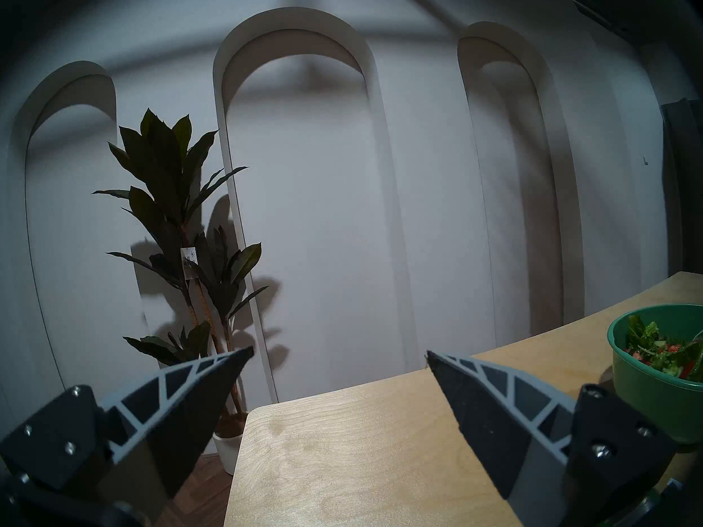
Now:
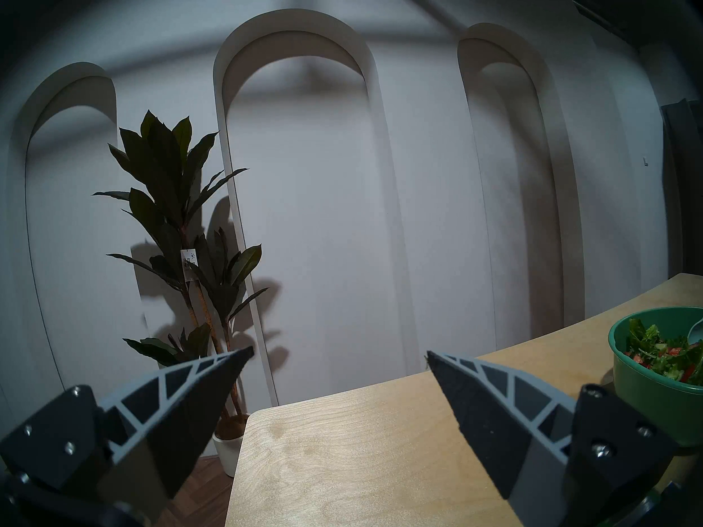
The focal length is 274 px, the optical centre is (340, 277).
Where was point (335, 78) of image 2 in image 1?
[335, 77]
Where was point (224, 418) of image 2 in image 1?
[224, 416]
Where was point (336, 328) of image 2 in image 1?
[336, 326]
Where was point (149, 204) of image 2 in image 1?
[148, 202]
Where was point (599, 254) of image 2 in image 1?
[598, 253]
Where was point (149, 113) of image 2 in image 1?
[149, 111]
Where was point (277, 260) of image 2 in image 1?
[276, 258]
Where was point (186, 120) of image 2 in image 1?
[186, 118]
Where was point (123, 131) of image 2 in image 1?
[123, 129]
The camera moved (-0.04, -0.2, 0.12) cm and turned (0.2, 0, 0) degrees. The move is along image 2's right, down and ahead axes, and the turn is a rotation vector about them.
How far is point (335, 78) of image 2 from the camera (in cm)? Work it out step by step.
Same point in image 1: (335, 77)
Lens distortion: too large to triangulate
Depth by eye ≈ 141.7 cm
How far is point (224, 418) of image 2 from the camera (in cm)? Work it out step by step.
Same point in image 1: (224, 416)
Lens distortion: too large to triangulate
Depth by eye ≈ 118.4 cm
